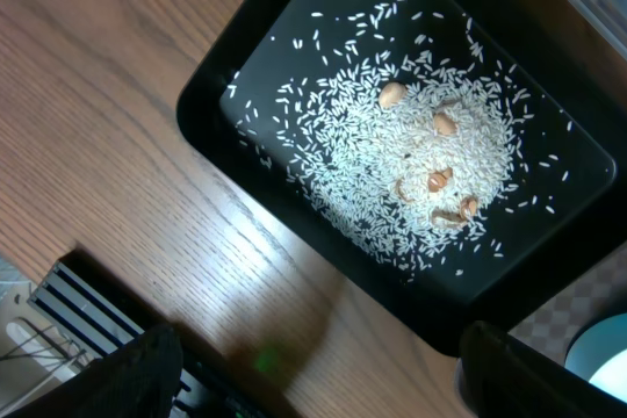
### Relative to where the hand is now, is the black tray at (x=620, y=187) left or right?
right

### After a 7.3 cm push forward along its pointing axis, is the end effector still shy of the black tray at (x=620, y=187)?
Yes.

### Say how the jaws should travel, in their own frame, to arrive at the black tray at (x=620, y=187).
Right by 20.6 cm, down by 2.6 cm, forward by 16.4 cm.

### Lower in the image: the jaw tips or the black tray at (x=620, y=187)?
The jaw tips.

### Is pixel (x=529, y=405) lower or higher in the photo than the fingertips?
Lower.

